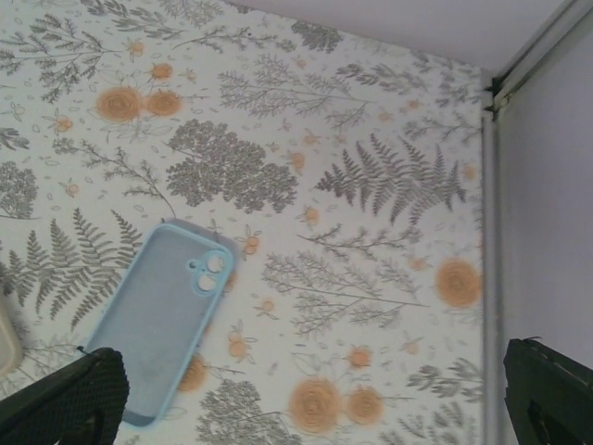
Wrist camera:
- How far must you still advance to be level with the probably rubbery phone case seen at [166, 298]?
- 19.3 cm or so.
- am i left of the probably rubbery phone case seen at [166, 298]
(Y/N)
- N.
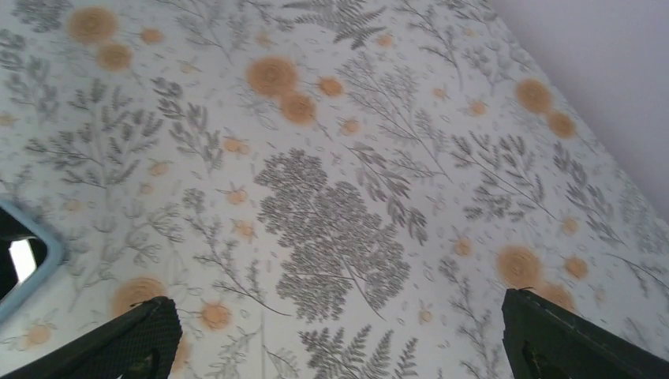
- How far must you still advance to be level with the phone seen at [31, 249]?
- 12.1 cm or so.
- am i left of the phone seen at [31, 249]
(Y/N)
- N.
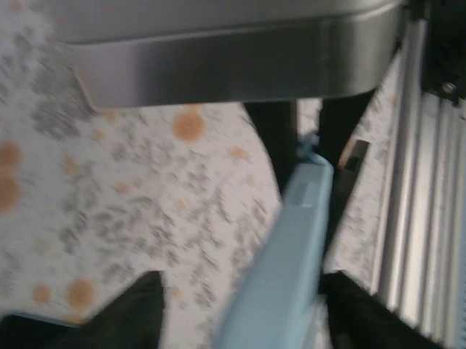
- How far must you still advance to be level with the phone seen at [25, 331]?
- 13.9 cm or so.
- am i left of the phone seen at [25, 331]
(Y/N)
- N.
